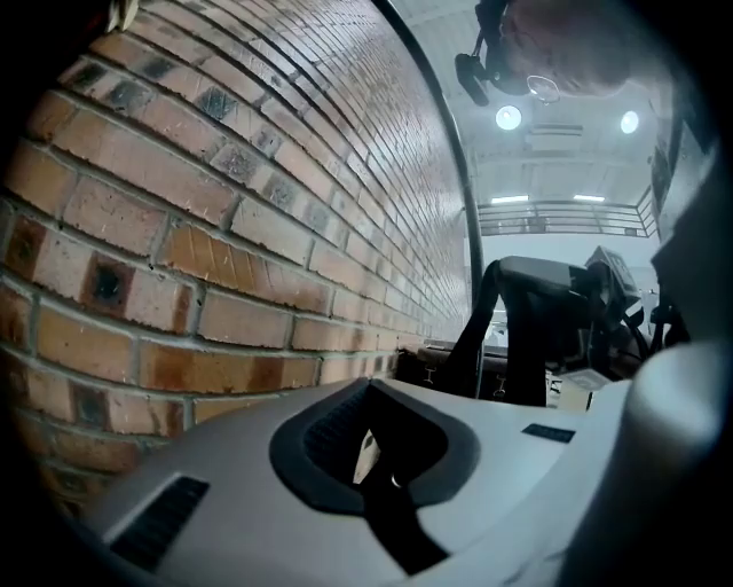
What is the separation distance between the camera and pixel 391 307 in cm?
50.3

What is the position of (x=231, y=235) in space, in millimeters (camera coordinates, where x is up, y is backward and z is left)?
(67, -166, 157)

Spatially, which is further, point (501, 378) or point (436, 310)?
point (436, 310)

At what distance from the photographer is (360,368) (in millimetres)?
382

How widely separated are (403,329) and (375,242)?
0.325 m

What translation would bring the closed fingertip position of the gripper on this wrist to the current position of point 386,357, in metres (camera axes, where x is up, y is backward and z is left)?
(-0.134, -0.378, -0.048)

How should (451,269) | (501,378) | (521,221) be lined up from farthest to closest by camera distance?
(521,221), (451,269), (501,378)

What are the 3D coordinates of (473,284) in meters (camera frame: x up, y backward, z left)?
(0.015, -0.285, -0.192)

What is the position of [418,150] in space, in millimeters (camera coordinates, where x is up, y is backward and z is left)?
(786, -775, -281)

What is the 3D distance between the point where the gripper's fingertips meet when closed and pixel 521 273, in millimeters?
172

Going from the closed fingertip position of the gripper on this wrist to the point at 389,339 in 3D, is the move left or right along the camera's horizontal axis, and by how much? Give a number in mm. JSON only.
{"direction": "right", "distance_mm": 59}

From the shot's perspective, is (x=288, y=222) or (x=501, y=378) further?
(x=501, y=378)

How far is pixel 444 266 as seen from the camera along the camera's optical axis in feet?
4.234

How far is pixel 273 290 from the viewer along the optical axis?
214 millimetres

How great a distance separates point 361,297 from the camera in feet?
1.243

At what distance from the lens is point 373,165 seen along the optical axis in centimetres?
41.0

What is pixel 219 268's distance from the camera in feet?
0.515

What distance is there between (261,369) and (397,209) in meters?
0.562

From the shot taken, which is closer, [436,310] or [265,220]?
[265,220]

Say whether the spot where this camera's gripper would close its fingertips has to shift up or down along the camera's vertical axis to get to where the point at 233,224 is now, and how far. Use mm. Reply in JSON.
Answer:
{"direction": "up", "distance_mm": 134}

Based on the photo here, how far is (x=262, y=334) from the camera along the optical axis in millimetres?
202

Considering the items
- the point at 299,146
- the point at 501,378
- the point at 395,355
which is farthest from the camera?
the point at 395,355

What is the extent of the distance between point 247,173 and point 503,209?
220.34 inches

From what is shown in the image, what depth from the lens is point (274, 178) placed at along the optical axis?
7.90 inches

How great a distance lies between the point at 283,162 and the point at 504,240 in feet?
15.359

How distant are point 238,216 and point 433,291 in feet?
3.151

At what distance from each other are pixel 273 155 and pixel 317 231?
0.136m
